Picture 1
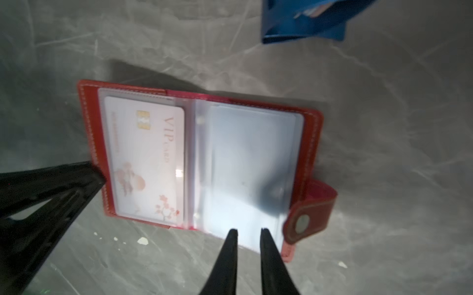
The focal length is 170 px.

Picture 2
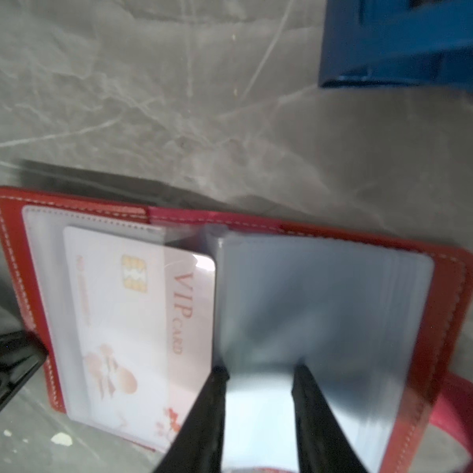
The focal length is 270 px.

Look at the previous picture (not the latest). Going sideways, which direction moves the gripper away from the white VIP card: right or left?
Right.
